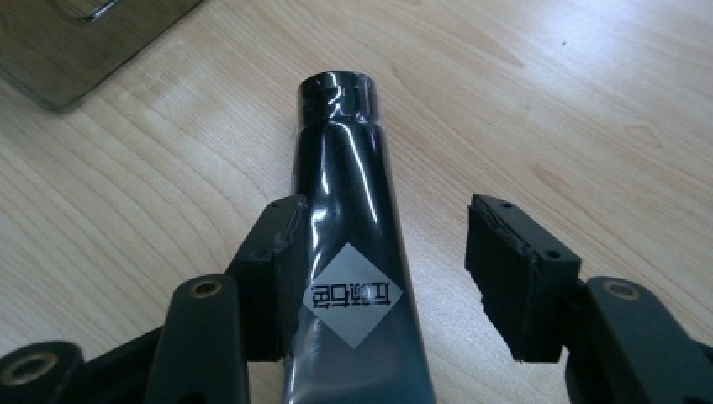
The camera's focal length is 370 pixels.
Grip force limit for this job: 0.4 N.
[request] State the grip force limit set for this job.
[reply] The grip force limit is 0.4 N.
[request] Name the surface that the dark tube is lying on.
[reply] A light wood-grain surface
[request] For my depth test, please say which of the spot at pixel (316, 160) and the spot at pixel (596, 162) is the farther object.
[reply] My answer is the spot at pixel (596, 162).
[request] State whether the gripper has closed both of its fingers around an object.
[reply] No, the right finger is clear of everything
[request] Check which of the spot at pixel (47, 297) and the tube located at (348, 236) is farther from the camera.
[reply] The spot at pixel (47, 297) lies farther out.
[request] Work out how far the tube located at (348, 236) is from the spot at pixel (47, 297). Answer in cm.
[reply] They're about 13.2 cm apart.
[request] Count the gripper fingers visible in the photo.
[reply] Two fingers
